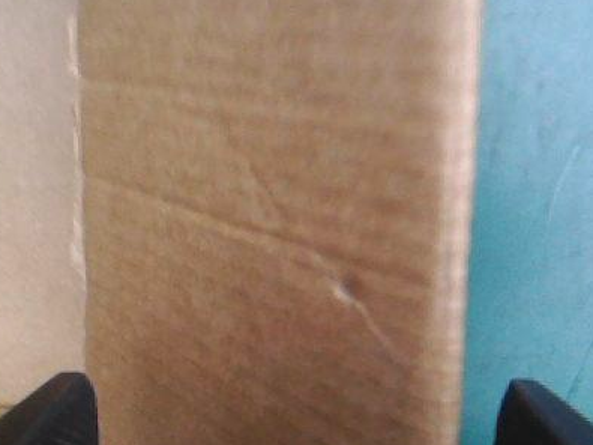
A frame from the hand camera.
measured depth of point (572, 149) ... 0.194 metres.
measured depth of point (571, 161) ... 0.195 metres.
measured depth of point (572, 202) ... 0.196 metres.
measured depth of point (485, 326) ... 0.203 metres.
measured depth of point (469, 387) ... 0.206 metres.
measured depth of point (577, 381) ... 0.202 metres.
